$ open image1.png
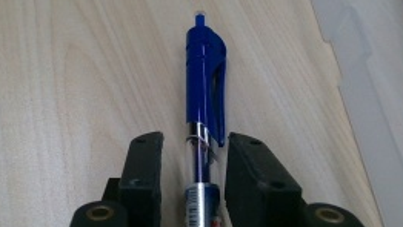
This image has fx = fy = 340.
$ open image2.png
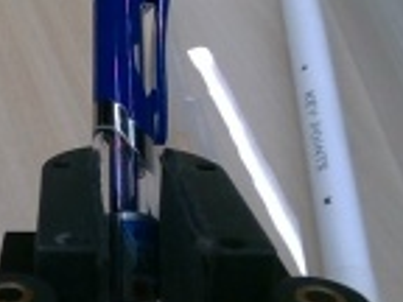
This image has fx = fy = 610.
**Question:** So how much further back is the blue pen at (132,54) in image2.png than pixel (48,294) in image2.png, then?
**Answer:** 3.3 cm

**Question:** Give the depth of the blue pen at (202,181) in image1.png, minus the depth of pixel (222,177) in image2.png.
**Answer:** 2.0 cm

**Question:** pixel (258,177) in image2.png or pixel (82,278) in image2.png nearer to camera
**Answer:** pixel (82,278) in image2.png

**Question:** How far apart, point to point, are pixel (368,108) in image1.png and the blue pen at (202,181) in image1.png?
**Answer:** 7.7 cm

